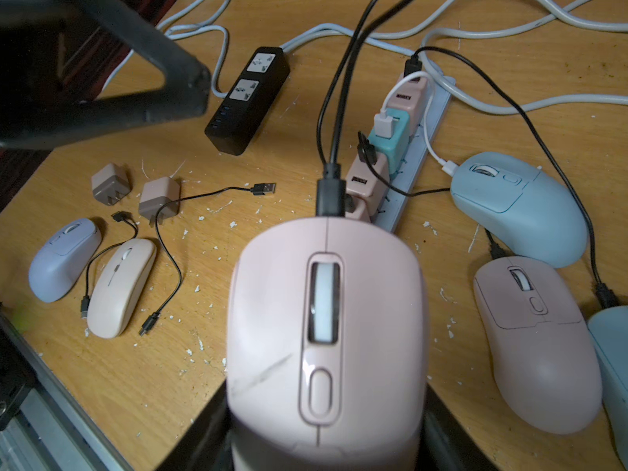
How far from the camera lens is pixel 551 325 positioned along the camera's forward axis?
17.1cm

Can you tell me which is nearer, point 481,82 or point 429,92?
point 429,92

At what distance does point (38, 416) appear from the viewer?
0.950 ft

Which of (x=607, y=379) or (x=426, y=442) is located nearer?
(x=426, y=442)

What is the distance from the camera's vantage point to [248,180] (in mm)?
338

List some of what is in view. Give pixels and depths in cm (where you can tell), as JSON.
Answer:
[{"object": "limp cable", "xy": [341, 102]}, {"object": "power strip", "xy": [405, 174], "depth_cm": 24.9}]

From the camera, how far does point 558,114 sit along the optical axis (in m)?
0.259

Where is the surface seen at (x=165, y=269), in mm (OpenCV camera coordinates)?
(-180, 38, 320)

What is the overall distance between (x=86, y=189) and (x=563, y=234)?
604 millimetres

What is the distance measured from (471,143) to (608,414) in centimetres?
22.4

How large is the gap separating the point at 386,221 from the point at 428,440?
0.180m

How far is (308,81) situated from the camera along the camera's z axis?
14.79 inches

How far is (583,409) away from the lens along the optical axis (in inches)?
6.37

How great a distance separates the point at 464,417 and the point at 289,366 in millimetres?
199

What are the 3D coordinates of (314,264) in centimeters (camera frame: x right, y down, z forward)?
(0.0, 0.7, 7.2)

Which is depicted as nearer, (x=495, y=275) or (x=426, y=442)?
(x=426, y=442)

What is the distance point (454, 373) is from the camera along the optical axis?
0.206 metres

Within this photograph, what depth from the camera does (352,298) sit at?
0.224 ft
